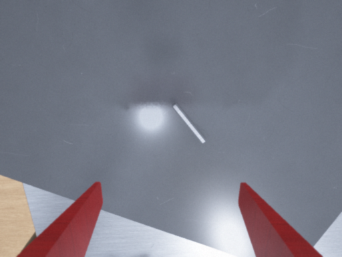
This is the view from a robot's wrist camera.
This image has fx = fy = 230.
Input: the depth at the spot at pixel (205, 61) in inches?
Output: about 7.6 inches
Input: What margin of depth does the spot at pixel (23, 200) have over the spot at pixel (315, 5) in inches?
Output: about 34.5 inches
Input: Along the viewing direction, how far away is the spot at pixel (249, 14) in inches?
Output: about 7.2 inches
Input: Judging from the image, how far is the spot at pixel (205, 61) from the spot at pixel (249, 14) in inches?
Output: about 1.9 inches
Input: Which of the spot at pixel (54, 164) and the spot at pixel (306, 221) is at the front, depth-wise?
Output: the spot at pixel (54, 164)
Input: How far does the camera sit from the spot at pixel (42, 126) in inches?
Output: about 8.1 inches
